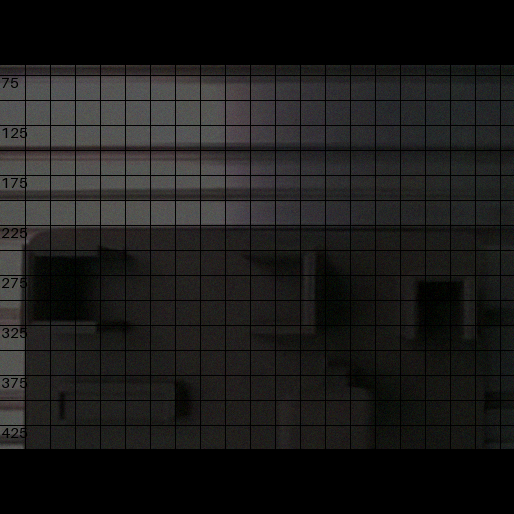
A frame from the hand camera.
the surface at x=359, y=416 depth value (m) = 0.233
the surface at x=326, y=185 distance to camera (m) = 0.385
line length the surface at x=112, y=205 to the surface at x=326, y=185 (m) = 0.104
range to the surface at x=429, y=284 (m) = 0.342
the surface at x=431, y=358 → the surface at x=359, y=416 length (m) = 0.145
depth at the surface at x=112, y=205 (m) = 0.398
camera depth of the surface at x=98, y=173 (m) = 0.400
